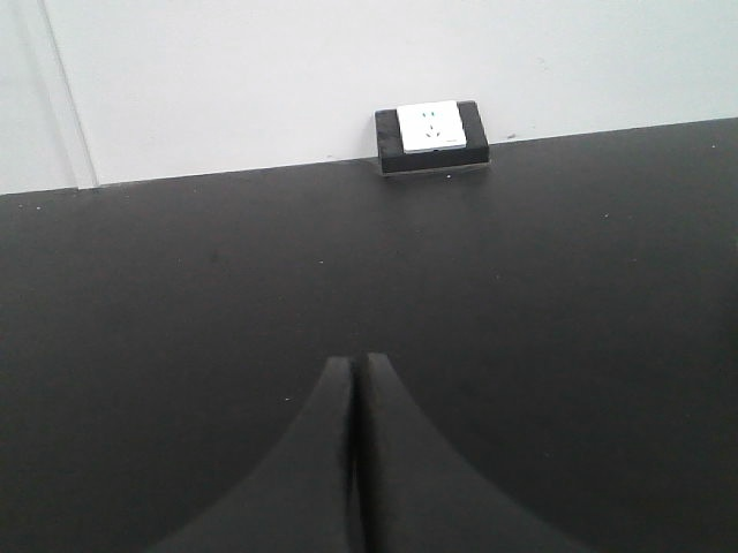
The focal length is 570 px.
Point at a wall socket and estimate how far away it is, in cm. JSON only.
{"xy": [431, 127], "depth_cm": 80.0}
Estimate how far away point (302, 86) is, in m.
0.820
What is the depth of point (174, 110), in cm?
82.1
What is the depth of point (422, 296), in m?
0.476
